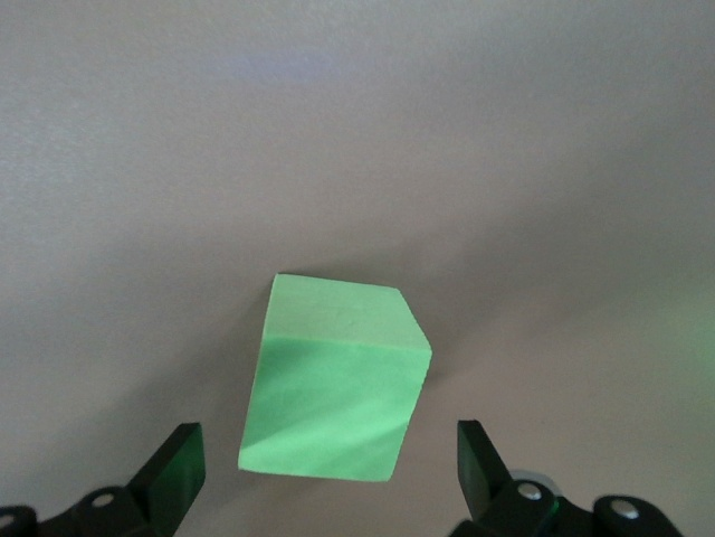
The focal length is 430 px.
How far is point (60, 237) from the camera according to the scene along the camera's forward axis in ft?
0.580

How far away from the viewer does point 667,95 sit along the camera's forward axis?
191 mm

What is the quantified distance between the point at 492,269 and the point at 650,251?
0.084 m

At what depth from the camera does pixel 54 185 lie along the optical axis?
0.171 meters

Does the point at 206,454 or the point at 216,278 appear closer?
the point at 216,278

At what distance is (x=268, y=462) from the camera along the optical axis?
0.492 feet

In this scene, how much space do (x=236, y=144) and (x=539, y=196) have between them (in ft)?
0.443

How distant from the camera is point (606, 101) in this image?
188 millimetres

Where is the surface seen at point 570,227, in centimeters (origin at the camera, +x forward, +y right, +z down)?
(20.5, 10.0, -2.0)

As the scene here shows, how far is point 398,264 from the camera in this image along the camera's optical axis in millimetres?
199

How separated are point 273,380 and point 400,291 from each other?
0.271 ft

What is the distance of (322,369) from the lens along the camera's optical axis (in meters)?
0.141

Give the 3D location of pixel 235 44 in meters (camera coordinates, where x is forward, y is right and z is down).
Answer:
(0.163, -0.048, -0.086)

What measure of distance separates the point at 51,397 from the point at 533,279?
0.234 m

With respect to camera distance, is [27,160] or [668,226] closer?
[27,160]

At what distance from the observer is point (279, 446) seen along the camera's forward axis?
149 millimetres

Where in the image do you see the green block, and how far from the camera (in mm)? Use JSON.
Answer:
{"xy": [335, 382], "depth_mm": 143}

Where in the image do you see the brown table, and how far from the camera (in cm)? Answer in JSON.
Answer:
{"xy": [358, 134], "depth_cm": 17.9}

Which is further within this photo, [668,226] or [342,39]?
[668,226]
